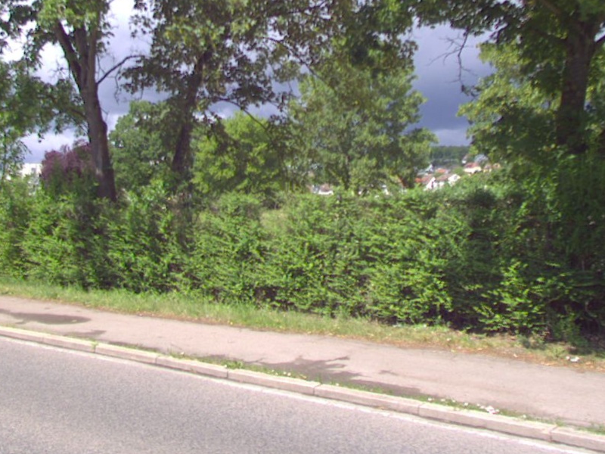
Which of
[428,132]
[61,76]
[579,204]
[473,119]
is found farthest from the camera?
[428,132]

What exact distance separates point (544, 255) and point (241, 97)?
7.81 meters

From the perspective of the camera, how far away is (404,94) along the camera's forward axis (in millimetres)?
57392

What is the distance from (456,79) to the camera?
12.8m

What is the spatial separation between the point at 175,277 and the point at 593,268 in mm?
6906

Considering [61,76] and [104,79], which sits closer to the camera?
[104,79]

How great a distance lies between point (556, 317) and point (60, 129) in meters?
12.9

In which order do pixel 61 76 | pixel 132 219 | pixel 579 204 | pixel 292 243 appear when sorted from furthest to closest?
pixel 61 76 > pixel 132 219 > pixel 292 243 > pixel 579 204

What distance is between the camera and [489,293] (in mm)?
9560

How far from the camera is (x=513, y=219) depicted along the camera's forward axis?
31.4ft

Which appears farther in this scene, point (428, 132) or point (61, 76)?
point (428, 132)

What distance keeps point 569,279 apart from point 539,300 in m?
0.46

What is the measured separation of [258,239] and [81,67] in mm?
5857

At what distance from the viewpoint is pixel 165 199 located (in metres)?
13.1

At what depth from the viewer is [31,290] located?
1374 cm

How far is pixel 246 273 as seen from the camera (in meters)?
12.1

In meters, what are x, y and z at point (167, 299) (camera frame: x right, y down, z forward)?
(-2.33, 1.21, 12.81)

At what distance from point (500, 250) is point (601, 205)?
1.27 m

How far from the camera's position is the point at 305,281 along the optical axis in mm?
11400

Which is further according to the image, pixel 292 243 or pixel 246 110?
pixel 246 110

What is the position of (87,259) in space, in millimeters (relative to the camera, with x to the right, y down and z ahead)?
(-4269, 643, 14597)

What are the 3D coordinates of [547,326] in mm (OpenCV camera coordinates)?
(2951, 1166, 9618)

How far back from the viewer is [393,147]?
55.5 metres
